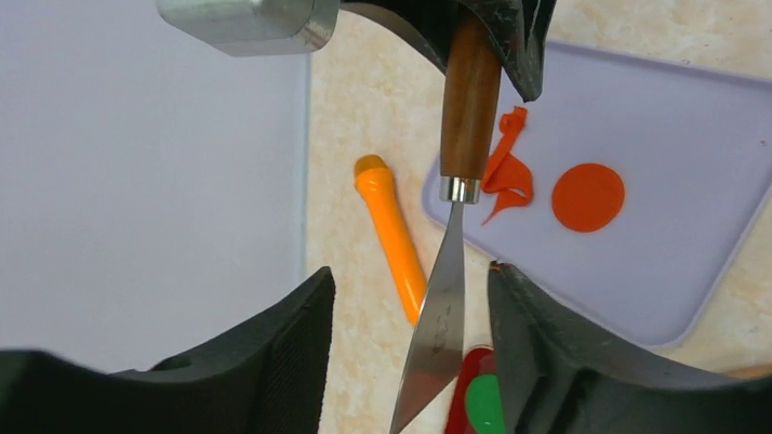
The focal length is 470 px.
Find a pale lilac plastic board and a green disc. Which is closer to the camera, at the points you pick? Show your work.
Pale lilac plastic board: at (695, 129), depth ≈ 37.3 cm
Green disc: at (482, 394), depth ≈ 44.5 cm
Comparison: 37.3 < 44.5
Answer: pale lilac plastic board
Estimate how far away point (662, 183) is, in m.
0.383
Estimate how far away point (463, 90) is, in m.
0.208
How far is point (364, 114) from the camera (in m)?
0.664
